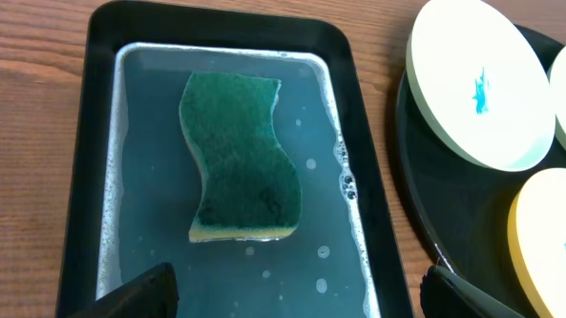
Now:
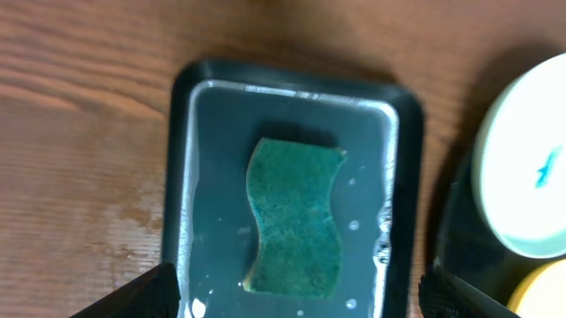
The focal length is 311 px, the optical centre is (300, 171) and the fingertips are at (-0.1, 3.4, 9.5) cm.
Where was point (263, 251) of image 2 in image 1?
[207, 183]
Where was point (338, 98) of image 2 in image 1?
[267, 52]
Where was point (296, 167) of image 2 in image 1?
[230, 93]
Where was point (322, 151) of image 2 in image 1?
[255, 78]
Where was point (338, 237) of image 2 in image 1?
[292, 163]
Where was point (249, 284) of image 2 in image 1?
[195, 222]
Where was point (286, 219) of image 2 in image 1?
[227, 144]
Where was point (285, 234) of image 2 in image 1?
[229, 160]
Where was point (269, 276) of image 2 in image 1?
[217, 207]
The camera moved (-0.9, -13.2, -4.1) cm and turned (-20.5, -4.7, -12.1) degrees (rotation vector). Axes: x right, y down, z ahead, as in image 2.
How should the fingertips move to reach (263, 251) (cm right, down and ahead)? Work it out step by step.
Same point in image 1: (207, 183)
Lens distortion: small
Without the rotation = (207, 183) rotated by (20.5, 4.7, 12.1) degrees = (241, 51)
Parallax in y = 51 - 251 = -200 px
Pixels from centre = 51 - 171 = -120 px
Depth = (focal length × move down - pixels from centre × move ahead) / parallax = (311 × (-13.2) - (-120) × (-4.1)) / (-200) = (-4105.2 - 492) / (-200) = -4597.2 / (-200) = 23.0 cm
Right of the camera = (x - centre x) × depth / focal length = (263 - 300) × 23.0 / 311 = -2.7 cm
Down from the camera = (y - centre y) × depth / focal length = (251 - 171) × 23.0 / 311 = 5.9 cm
Offset = (right, down, depth) - fingertips = (-2.7, 5.9, 23.0) - (-0.1, 3.4, 9.5) = (-2.6, 2.5, 13.5) cm
Would the fingertips close on that exact spot? no
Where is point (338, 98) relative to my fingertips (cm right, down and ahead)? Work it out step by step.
Same point in image 1: (267, 52)
Lens distortion: small
Without the rotation = (267, 52) rotated by (20.5, 4.7, 12.1) degrees = (333, -105)
Parallax in y = -105 - 98 = -203 px
Pixels from centre = -105 - 171 = -276 px
Depth = (focal length × move down - pixels from centre × move ahead) / parallax = (311 × (-13.2) - (-276) × (-4.1)) / (-203) = (-4105.2 - 1131.6) / (-203) = -5236.8 / (-203) = 25.8 cm
Right of the camera = (x - centre x) × depth / focal length = (338 - 300) × 25.8 / 311 = 3.2 cm
Down from the camera = (y - centre y) × depth / focal length = (98 - 171) × 25.8 / 311 = -6.1 cm
Offset = (right, down, depth) - fingertips = (3.2, -6.1, 25.8) - (-0.1, 3.4, 9.5) = (3.3, -9.5, 16.3) cm
Would the fingertips close on that exact spot? no
